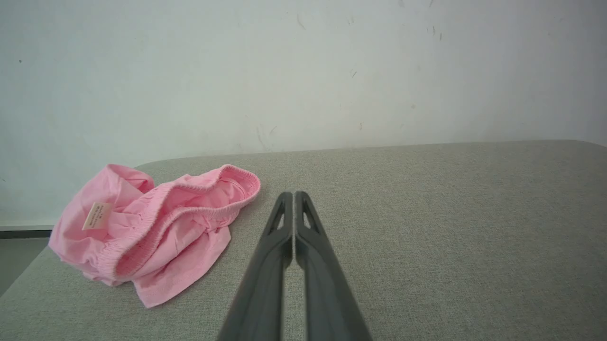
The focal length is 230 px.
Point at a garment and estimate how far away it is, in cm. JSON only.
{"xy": [152, 240], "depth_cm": 22.2}
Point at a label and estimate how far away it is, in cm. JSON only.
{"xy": [100, 212], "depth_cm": 20.6}
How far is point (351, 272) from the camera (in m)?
0.23
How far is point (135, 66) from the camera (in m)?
0.51
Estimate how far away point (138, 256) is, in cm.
21.2
